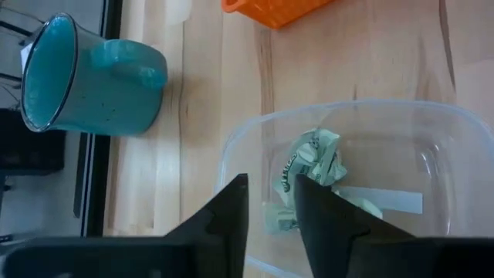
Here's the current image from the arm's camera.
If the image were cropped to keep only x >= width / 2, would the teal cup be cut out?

yes

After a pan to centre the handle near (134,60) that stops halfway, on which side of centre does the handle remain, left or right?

left

